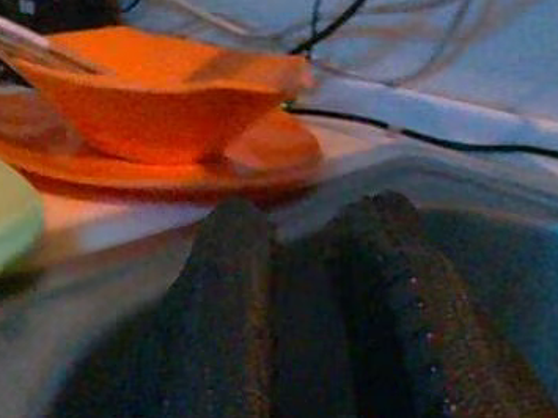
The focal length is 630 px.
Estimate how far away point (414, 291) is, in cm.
7.5
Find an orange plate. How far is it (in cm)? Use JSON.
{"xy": [272, 157], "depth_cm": 38.3}
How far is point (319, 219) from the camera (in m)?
0.324
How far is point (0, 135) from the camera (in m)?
0.350
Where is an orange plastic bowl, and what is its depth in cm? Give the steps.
Location: (178, 98)
Opposite edges: (23, 75), (261, 117)
Apparent span = sqrt((261 - 23)^2 + (117 - 75)^2) = 242 px
Physical span ≈ 12.3 cm
Distance = focal length * physical span / apparent span = 630 * 12.3 / 242 = 32.0 cm
